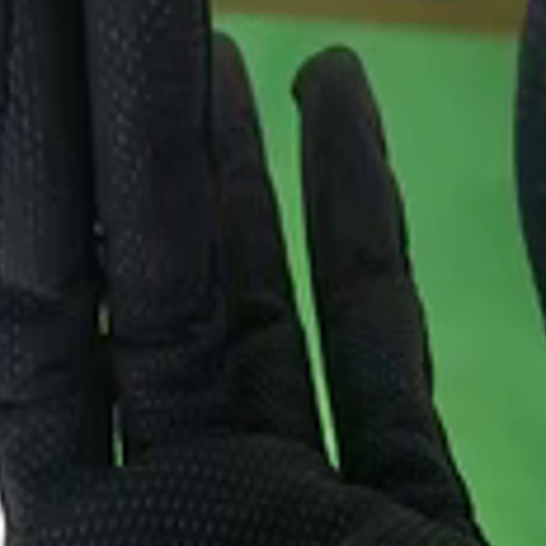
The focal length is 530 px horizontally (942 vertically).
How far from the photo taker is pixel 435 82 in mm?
1121

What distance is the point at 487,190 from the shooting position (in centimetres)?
111.8

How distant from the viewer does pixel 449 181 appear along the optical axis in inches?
44.08

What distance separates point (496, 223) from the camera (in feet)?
3.670

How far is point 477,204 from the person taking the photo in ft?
3.669

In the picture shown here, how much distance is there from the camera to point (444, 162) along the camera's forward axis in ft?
3.672

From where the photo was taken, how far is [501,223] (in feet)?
3.668

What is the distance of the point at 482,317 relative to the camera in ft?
3.686
